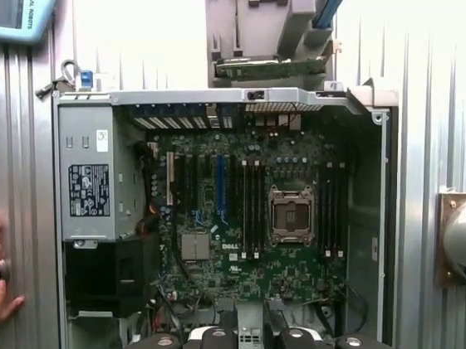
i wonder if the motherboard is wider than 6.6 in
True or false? True.
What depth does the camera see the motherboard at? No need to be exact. Around 21 in.
